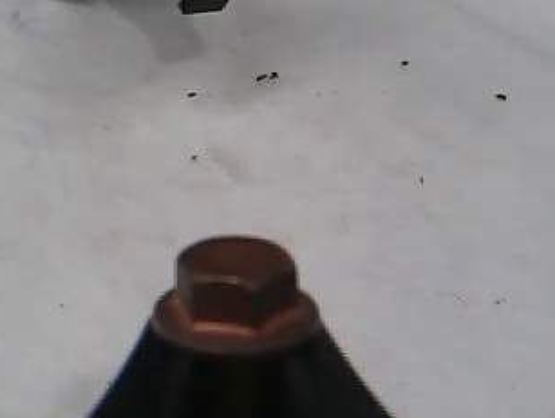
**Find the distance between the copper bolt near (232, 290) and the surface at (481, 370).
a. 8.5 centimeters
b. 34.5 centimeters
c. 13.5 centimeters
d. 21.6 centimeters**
d

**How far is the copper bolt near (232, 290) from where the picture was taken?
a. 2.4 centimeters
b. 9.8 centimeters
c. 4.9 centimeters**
b

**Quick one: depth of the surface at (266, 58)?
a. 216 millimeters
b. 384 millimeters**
b

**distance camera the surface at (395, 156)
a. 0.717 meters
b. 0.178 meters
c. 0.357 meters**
c

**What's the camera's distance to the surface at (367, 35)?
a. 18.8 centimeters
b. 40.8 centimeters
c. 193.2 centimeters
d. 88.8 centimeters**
b

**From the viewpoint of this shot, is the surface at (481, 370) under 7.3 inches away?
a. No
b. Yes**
a

